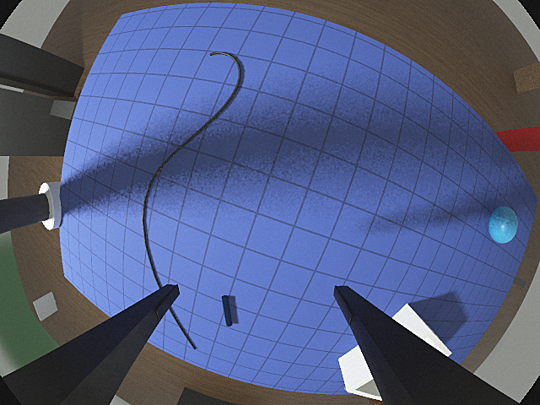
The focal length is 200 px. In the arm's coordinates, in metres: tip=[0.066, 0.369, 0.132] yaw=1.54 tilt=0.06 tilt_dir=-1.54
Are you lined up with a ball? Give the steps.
Ball: pixel (493, 224)
Spot straight below the gripper: (267, 239)
Error right in the image ≈ 0.332 m
Error up in the image ≈ 0.003 m
Image right, in the arm's axes = (cos(yaw), sin(yaw)) = (cos(1.54), sin(1.54)) = (0.031, 1.000)
Image up, in the arm's axes = (-sin(yaw), cos(yaw)) = (-1.000, 0.031)
Move = error right × image right + error up × image up = 0.332 × (0.031, 1.000) + 0.003 × (-1.000, 0.031) = (0.007, 0.332) m
Target = tip + move = (0.066, 0.369) + (0.007, 0.332) = (0.073, 0.701) m
Distance to move = √(0.007² + 0.332²) = 0.332 m
Lined up (within 0.02 m)? 0.332 ≥ 0.02, so no
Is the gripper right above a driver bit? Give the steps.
Driver bit: pixel (226, 310)
Spot straight below the gripper: (267, 239)
Error right in the image ≈ -0.049 m
Error up in the image ≈ -0.090 m
Image right, in the arm's axes = (cos(yaw), sin(yaw)) = (cos(1.54), sin(1.54)) = (0.031, 1.000)
Image up, in the arm's axes = (-sin(yaw), cos(yaw)) = (-1.000, 0.031)
Move = error right × image right + error up × image up = -0.049 × (0.031, 1.000) + (-0.090) × (-1.000, 0.031) = (0.088, -0.052) m
Target = tip + move = (0.066, 0.369) + (0.088, -0.052) = (0.154, 0.317) m
Distance to move = √(0.088² + (-0.052)²) = 0.102 m
Lined up (within 0.02 m)? 0.102 ≥ 0.02, so no
